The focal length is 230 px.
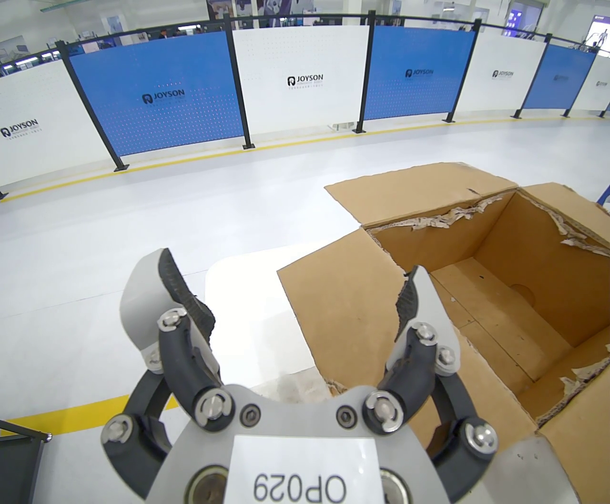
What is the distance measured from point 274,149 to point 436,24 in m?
2.375

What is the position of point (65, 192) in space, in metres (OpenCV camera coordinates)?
(-2.306, -0.648, 2.148)

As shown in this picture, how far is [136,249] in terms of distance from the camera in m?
1.511

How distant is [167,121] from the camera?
2.345 meters

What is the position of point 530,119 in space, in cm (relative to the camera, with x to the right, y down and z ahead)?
(395.8, -231.2, 348.7)

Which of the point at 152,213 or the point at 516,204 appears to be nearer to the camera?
the point at 516,204

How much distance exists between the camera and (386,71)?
260.4cm

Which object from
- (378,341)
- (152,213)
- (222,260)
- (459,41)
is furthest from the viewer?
(459,41)

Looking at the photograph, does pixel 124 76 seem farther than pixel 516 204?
Yes

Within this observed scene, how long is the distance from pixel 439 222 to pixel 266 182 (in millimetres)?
1924

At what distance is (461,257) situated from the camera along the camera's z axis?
1.458 feet

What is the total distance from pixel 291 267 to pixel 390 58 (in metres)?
3.385

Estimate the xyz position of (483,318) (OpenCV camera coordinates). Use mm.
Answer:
(309, 101, 363)

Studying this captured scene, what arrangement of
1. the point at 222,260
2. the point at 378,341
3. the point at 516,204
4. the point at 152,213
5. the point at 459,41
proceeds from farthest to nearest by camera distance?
the point at 459,41, the point at 152,213, the point at 222,260, the point at 516,204, the point at 378,341

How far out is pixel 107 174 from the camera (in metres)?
2.372

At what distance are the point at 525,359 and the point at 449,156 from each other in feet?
9.021

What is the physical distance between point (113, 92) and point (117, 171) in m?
0.765

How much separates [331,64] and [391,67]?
775 millimetres

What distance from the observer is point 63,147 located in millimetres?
2229

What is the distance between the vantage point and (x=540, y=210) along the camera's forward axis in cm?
33.3

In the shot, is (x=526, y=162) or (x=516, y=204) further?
(x=526, y=162)

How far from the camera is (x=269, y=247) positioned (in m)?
1.464

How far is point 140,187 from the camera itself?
211.3 centimetres
